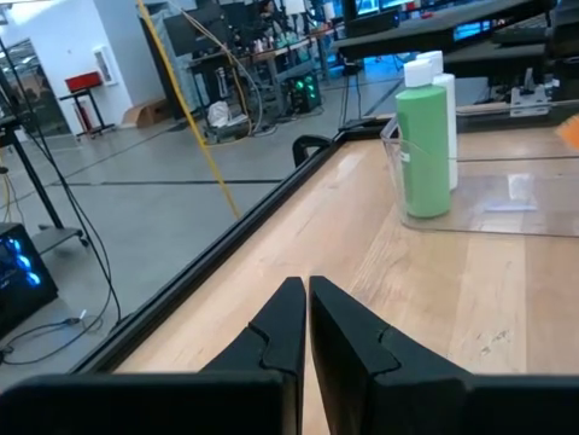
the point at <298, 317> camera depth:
7.9 centimetres
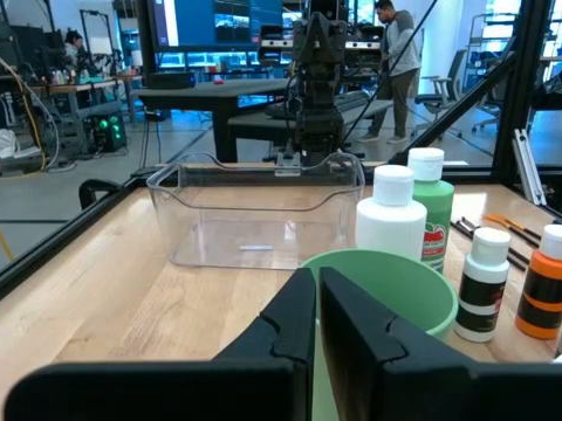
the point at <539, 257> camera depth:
32.5 centimetres
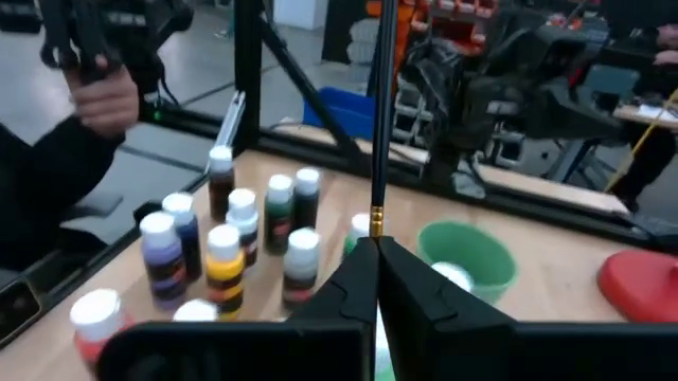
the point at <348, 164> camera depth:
61.8 centimetres
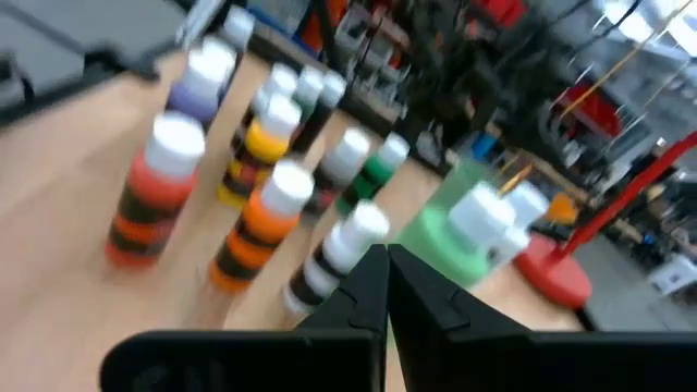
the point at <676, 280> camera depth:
431.1 centimetres
